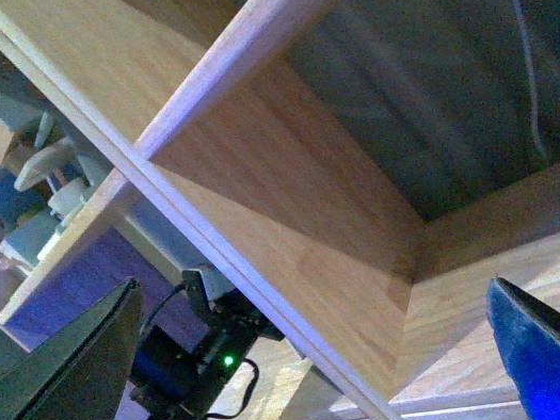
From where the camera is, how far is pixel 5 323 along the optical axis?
0.754 m

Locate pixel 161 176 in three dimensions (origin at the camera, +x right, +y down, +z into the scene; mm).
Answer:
(-101, -29, 361)

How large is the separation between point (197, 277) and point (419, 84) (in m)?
0.448

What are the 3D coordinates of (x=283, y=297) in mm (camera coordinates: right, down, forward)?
(3, 80, 390)

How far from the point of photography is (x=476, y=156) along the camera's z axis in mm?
682

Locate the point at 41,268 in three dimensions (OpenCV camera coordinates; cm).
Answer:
(-32.1, 7.8, 56.6)

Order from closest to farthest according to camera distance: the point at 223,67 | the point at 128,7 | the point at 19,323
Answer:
the point at 223,67 → the point at 128,7 → the point at 19,323

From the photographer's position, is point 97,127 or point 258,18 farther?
point 97,127

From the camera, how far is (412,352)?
44.2cm

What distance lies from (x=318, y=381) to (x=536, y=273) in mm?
275

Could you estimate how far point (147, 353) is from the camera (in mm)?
425

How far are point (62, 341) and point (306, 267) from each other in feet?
1.173

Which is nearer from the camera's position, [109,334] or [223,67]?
[109,334]

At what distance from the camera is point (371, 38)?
64.0 centimetres

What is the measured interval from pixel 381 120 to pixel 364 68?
9.5 cm

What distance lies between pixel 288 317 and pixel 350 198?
0.627 ft

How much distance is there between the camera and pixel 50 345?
0.075 meters

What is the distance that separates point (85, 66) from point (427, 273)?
0.438m

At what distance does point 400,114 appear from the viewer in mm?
720

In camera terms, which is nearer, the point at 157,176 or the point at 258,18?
the point at 258,18

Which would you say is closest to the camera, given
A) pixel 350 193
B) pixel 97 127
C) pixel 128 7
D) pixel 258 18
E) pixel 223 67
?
pixel 258 18

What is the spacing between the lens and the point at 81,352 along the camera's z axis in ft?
0.242

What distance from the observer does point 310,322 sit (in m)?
0.398
